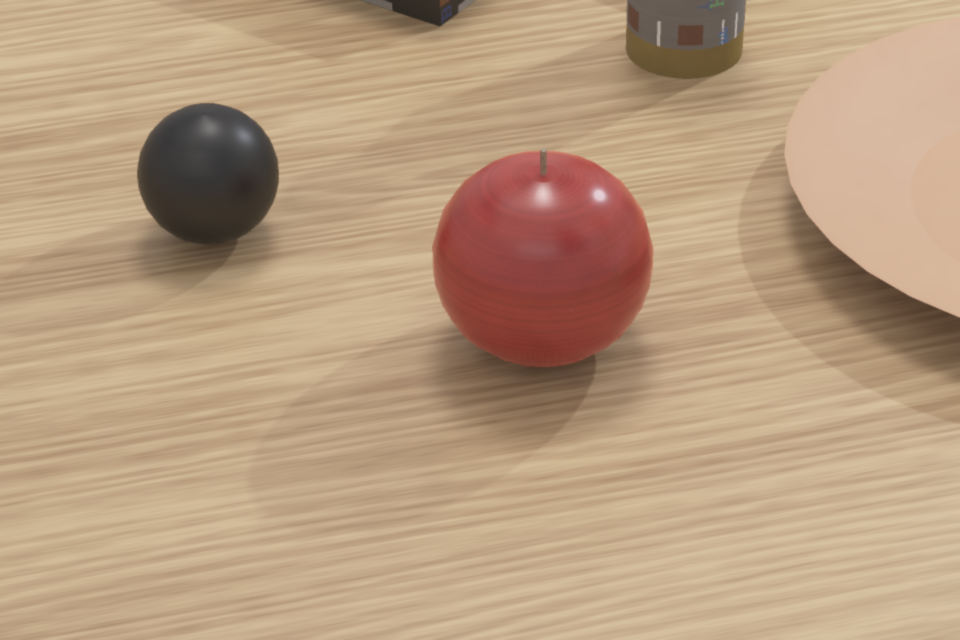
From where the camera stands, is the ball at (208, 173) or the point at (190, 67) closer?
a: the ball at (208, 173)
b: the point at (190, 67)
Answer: a: the ball at (208, 173)
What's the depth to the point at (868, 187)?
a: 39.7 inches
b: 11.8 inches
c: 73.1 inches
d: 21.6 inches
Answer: a: 39.7 inches
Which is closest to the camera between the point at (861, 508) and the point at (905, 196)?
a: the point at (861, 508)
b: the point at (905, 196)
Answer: a: the point at (861, 508)
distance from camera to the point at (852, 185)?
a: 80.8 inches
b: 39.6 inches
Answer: b: 39.6 inches
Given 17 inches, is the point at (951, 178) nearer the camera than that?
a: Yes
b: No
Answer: b: No
